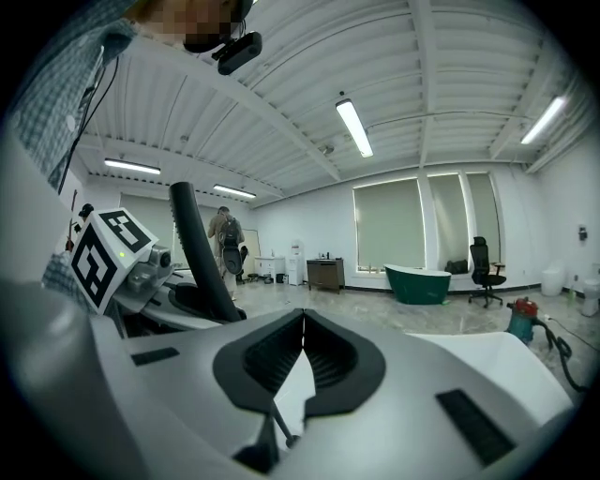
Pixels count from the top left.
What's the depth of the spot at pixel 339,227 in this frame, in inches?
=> 140.4in
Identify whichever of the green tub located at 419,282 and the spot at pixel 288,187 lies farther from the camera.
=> the spot at pixel 288,187
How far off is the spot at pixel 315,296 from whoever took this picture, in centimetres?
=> 292.6cm
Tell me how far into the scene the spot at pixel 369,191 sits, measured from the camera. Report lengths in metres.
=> 3.252m
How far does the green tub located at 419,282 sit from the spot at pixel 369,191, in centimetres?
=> 234.5cm
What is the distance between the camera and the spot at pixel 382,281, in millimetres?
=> 2885mm
